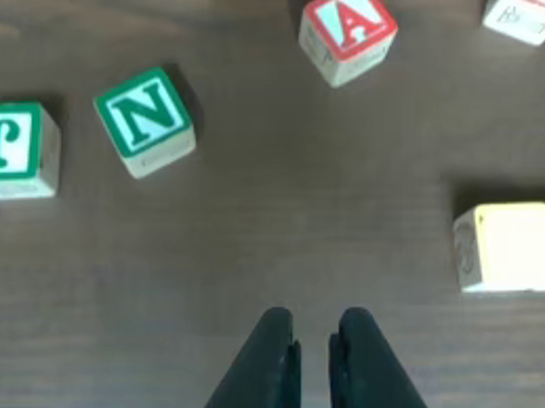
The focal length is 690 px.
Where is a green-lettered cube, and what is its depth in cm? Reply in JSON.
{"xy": [148, 125], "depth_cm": 25.9}
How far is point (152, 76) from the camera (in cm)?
26.5
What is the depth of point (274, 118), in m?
0.296
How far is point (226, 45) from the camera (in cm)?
30.6
